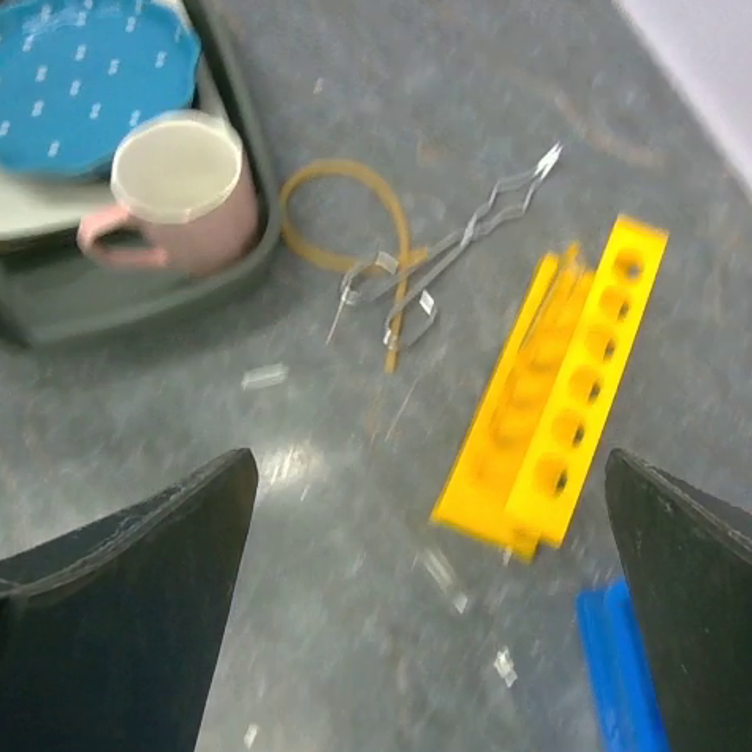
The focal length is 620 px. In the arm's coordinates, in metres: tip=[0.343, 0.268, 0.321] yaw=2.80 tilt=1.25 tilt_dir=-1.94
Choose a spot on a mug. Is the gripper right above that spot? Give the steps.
Mug: at (181, 182)
Going straight down, the gripper lands at: (396, 574)
Gap right in the image ≈ -0.155 m
Gap up in the image ≈ 0.252 m
Image right, in the arm's axes = (cos(yaw), sin(yaw)) = (cos(2.80), sin(2.80)) = (-0.942, 0.335)
Image up, in the arm's axes = (-sin(yaw), cos(yaw)) = (-0.335, -0.942)
Move = gap right · image right + gap up · image up = -0.155 · (-0.942, 0.335) + 0.252 · (-0.335, -0.942) = (0.062, -0.289) m
Target = tip + move = (0.343, 0.268) + (0.062, -0.289) = (0.405, -0.021) m
Distance to move = √(0.062² + (-0.289)²) = 0.296 m
Lined up (within 0.02 m)? 0.296 ≥ 0.02, so no
